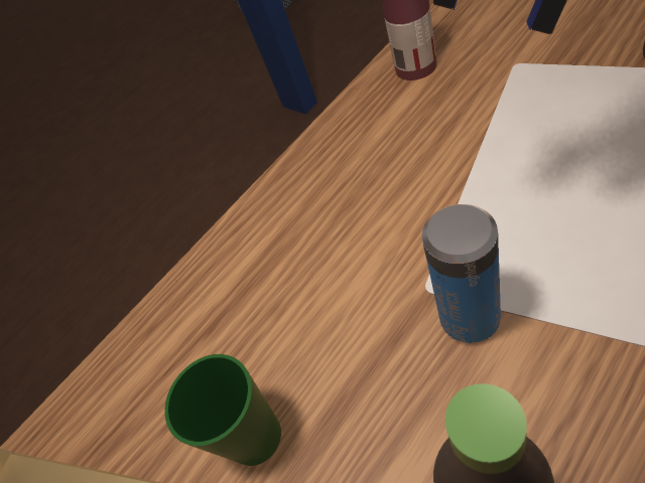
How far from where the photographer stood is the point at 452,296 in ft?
1.320

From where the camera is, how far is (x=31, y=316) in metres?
1.726

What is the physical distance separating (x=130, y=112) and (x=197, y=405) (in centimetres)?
215.0

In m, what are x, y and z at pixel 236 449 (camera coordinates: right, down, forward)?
(-0.066, 0.159, 0.401)

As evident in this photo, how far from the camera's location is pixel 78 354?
5.162 ft

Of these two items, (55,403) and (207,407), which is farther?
(55,403)

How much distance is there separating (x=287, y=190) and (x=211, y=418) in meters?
0.295

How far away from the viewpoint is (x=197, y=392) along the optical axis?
431 millimetres

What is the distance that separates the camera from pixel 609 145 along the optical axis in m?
0.549

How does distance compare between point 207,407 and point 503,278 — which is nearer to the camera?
point 207,407

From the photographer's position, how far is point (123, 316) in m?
1.614

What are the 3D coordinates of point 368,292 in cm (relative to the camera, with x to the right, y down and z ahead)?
(4.6, 5.1, 52.6)

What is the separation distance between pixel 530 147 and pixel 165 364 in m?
0.454

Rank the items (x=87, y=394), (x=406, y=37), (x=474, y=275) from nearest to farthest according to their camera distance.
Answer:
(x=474, y=275), (x=87, y=394), (x=406, y=37)

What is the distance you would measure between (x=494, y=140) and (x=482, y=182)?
2.56 inches

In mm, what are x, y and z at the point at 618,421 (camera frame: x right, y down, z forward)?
(223, 136, 396)

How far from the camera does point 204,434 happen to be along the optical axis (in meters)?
0.431

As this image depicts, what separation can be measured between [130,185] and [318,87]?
2.680 ft

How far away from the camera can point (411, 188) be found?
592 mm

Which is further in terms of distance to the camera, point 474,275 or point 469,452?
point 474,275

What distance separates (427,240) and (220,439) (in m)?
0.204

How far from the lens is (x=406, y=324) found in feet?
1.617

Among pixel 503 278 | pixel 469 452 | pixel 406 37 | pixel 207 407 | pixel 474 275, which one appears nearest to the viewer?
pixel 469 452
